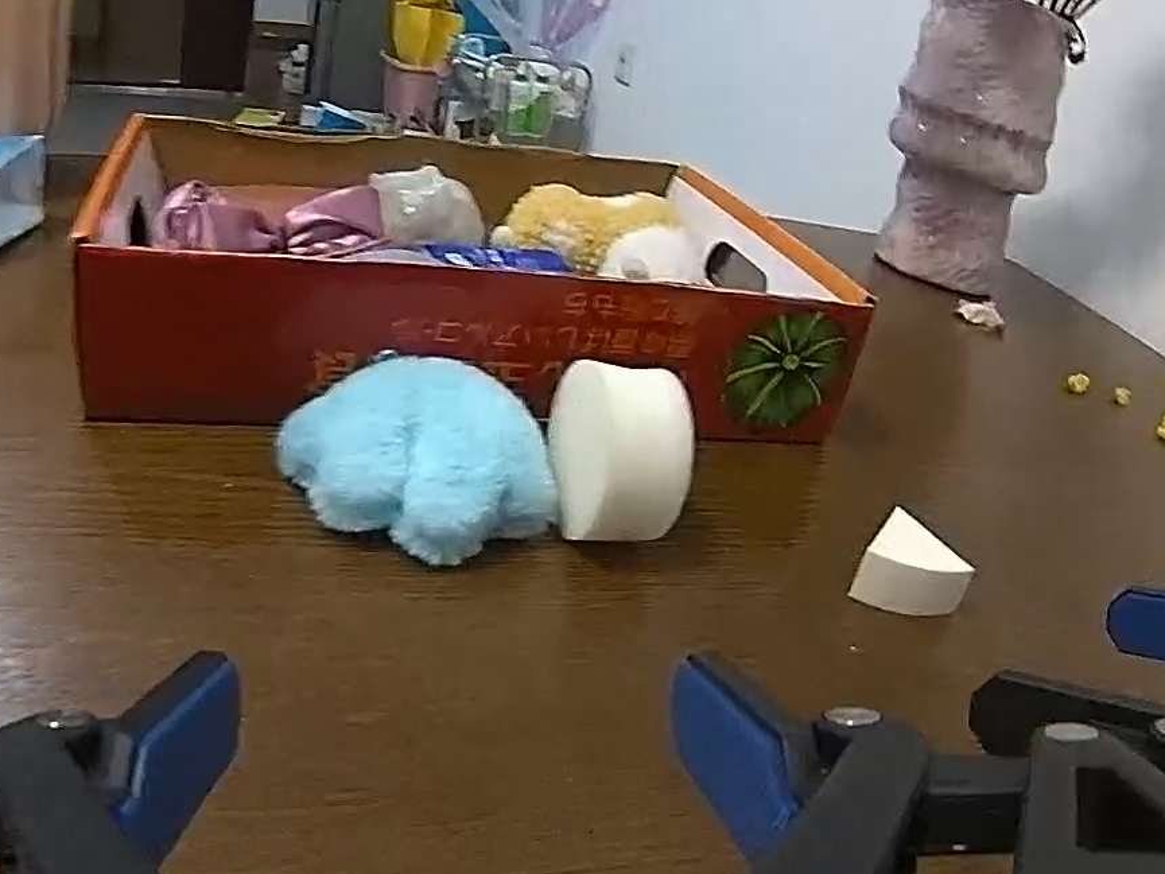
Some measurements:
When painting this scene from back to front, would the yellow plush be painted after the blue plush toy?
no
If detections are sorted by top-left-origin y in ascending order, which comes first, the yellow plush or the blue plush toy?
the yellow plush
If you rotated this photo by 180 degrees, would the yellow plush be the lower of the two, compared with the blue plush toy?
yes
